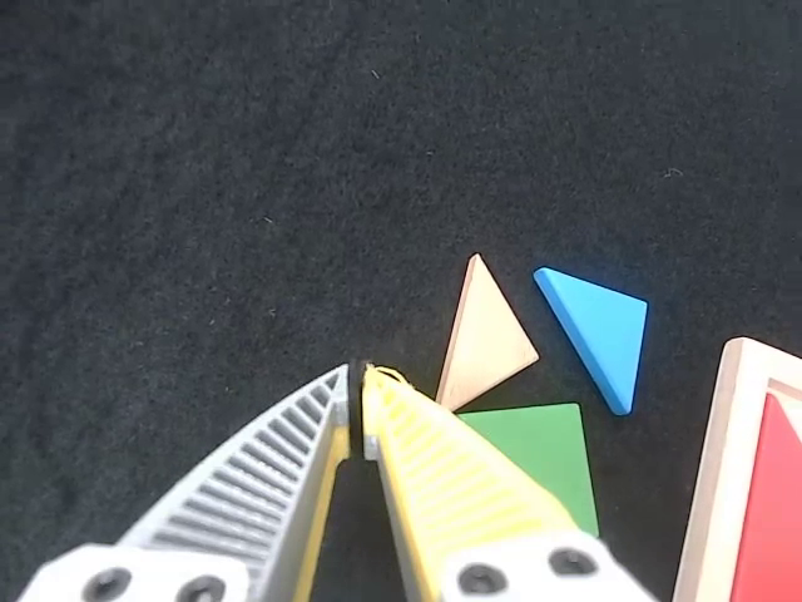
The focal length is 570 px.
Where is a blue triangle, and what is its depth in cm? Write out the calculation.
Position in the image: (603, 320)
Endpoints: (573, 347), (646, 304)
Size in pixels = √((646 - 573)² + (347 - 304)²) = 85 px
Actual size ≈ 2.5 cm
Depth = focal length · actual size / size in pixels = 570 · 2.5 / 85 = 16.8 cm
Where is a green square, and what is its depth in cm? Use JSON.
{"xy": [541, 438], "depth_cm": 15.3}
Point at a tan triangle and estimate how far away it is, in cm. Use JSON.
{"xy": [491, 348], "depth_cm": 15.7}
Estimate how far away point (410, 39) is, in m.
0.18
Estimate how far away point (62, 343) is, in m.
0.15
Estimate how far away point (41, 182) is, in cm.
15.7
